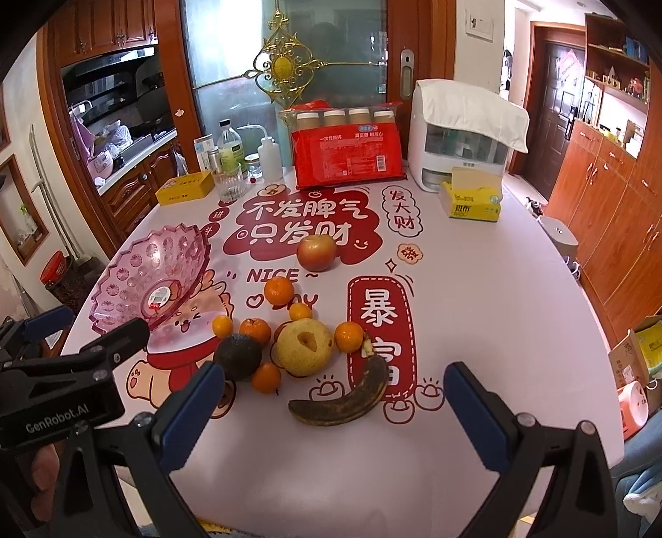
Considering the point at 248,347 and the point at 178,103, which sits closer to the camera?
the point at 248,347

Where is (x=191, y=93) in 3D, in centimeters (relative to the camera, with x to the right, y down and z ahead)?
(-44.4, -57.2, 61.0)

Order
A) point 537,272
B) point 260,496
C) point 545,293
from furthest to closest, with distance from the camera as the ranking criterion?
point 537,272, point 545,293, point 260,496

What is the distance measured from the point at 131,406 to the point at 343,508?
336 millimetres

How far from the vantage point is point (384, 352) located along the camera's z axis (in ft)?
1.11

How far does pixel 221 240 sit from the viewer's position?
53.0cm

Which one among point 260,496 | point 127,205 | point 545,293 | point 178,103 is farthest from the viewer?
point 127,205

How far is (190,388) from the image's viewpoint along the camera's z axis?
8.0 cm

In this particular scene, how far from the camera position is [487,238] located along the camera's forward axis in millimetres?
502

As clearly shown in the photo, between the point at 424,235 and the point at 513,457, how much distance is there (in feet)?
1.64

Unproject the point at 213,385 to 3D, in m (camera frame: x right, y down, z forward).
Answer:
(-0.050, 0.048, 0.094)

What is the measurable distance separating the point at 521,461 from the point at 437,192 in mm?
677

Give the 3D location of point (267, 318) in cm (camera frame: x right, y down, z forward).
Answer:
(-9.7, 7.5, 38.6)

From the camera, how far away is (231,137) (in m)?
0.66

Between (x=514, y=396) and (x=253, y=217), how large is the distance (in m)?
0.62

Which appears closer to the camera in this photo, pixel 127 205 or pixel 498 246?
pixel 498 246

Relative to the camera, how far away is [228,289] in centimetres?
43.1

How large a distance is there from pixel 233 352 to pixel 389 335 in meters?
0.21

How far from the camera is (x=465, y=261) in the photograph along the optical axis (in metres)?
0.45

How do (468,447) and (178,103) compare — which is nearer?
(468,447)

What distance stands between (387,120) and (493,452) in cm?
70.2

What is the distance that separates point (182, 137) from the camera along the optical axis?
707 mm

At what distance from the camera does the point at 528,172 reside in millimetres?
2335
